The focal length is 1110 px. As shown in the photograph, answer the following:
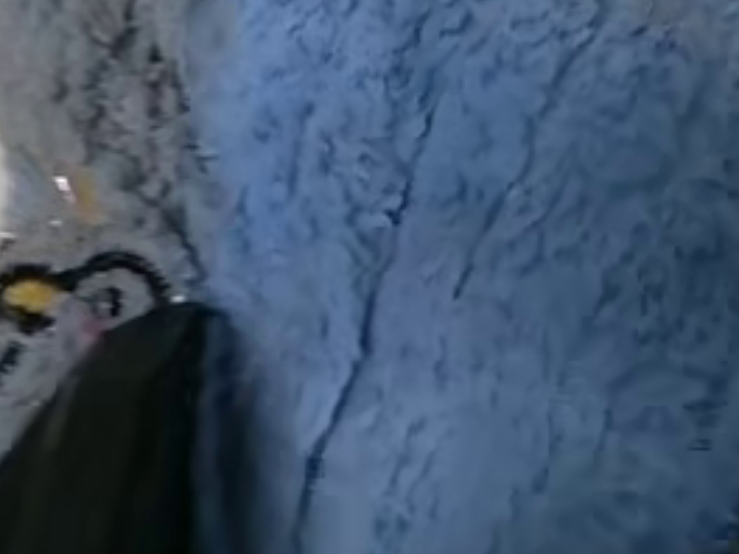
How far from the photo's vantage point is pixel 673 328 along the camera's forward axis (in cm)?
8.5

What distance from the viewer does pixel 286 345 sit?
95 mm

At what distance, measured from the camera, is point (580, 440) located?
8.4 cm

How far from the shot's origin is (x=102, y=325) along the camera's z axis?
0.104 meters

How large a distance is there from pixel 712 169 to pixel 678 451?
22 mm

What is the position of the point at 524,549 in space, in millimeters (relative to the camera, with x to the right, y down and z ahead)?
(12, 21, 83)

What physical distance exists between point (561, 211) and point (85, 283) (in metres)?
0.047

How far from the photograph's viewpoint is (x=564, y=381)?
0.085 m

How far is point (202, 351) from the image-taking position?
0.101 m

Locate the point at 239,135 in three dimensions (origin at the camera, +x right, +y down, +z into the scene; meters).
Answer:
(-0.012, -0.013, 0.100)

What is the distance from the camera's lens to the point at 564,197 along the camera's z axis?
8.7cm

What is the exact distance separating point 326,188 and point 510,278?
0.060ft

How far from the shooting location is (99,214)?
0.109 metres

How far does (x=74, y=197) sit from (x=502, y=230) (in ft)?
0.152

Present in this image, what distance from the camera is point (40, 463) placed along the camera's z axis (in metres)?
0.084

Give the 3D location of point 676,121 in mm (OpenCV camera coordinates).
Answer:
(24, -12, 86)
